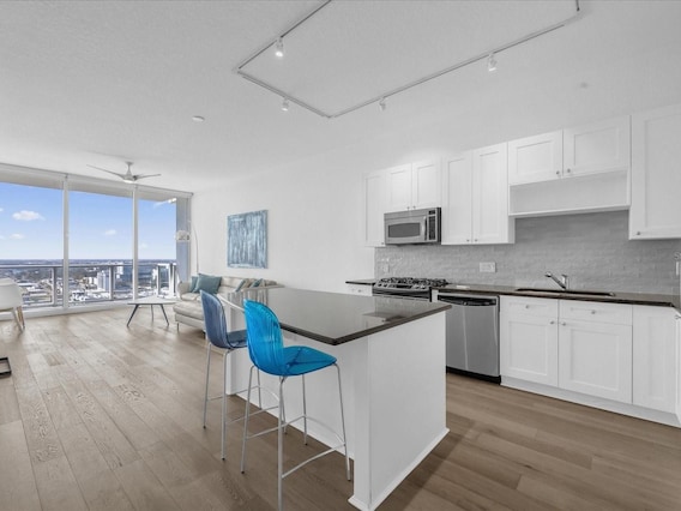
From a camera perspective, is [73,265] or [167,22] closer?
[167,22]

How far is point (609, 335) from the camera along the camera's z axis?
8.71ft

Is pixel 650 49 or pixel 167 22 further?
pixel 650 49

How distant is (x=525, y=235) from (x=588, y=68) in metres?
1.57

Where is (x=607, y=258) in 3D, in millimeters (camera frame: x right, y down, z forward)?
(2401, 27, 3094)

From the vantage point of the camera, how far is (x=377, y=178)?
14.6 feet

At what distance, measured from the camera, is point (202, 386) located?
3192 millimetres

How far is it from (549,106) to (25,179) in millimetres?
8645

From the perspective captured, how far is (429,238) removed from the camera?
3.86 m

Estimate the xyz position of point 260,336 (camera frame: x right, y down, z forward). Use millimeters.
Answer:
(-394, 400, 1670)

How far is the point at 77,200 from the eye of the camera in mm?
6917

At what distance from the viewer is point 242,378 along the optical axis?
285cm

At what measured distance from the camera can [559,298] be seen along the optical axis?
2.86 meters

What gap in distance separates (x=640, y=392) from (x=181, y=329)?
18.7 feet

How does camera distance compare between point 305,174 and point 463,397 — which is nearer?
point 463,397

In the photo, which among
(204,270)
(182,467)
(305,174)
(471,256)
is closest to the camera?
(182,467)

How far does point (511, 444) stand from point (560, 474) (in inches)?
12.7

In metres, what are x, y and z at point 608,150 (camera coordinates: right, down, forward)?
(2.22, -0.87, 2.85)

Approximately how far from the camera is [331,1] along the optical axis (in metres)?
2.17

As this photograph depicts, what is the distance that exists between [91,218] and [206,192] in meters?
2.41

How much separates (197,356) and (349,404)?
2712mm

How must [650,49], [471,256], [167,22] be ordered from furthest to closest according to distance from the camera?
[471,256] > [650,49] > [167,22]

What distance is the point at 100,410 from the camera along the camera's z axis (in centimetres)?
268
